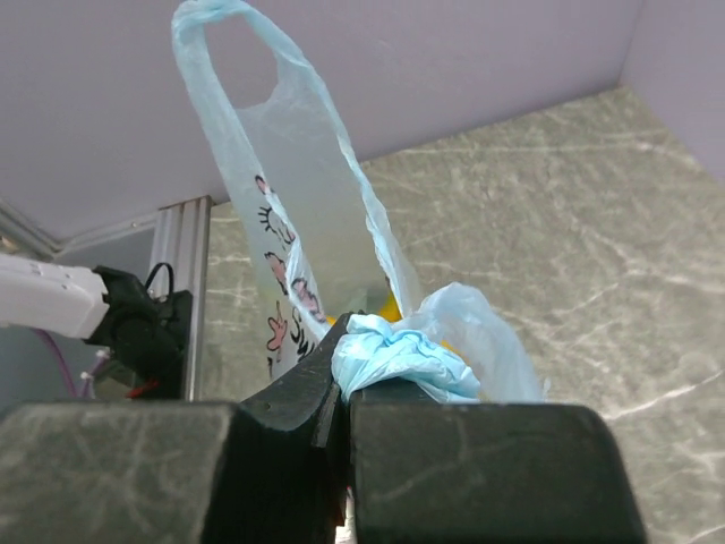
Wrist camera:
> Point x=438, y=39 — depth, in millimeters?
610
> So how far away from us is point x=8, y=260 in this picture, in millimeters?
409
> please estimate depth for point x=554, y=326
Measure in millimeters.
506
